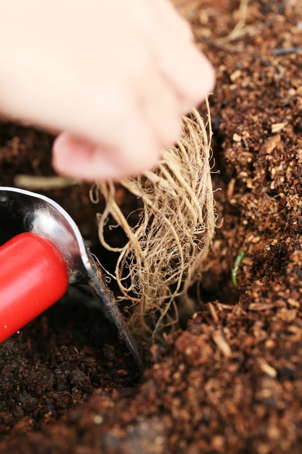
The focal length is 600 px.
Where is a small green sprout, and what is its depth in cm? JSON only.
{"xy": [237, 267], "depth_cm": 31.5}
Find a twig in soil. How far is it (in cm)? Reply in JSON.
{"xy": [43, 182], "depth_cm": 35.7}
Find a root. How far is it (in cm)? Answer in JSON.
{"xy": [164, 228], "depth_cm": 28.9}
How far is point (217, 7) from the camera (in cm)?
39.5
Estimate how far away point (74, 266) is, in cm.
27.3
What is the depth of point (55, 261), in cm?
26.9
